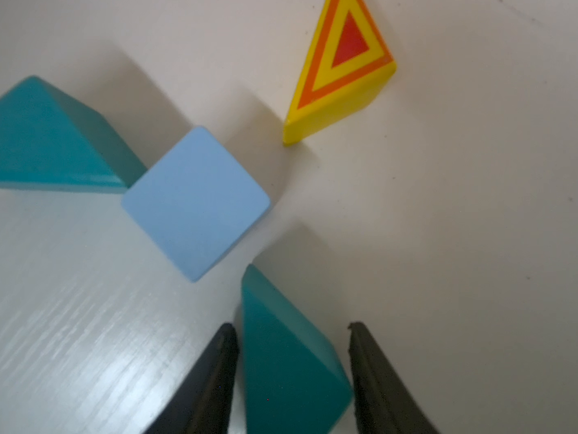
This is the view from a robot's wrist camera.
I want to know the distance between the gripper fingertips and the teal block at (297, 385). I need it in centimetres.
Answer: The teal block at (297, 385) is 2.0 cm away.
